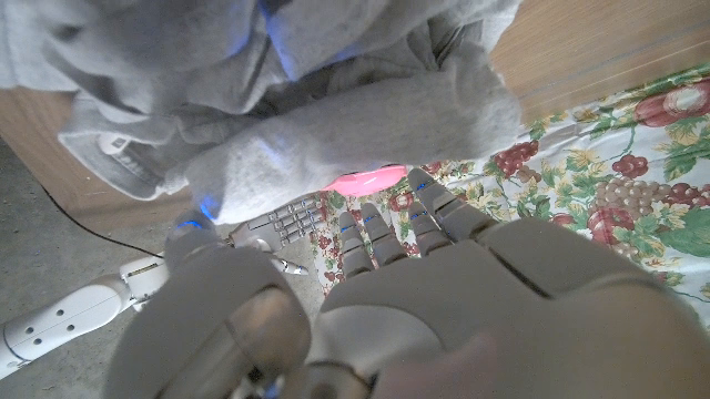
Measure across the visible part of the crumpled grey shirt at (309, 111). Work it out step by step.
Physical size ≈ 23.0 cm
Endpoints: (72, 111), (520, 111)
Apparent size = 520 - 72 = 448 px
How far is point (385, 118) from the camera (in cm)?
10.9
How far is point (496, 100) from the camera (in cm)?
10.6
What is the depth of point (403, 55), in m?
0.110
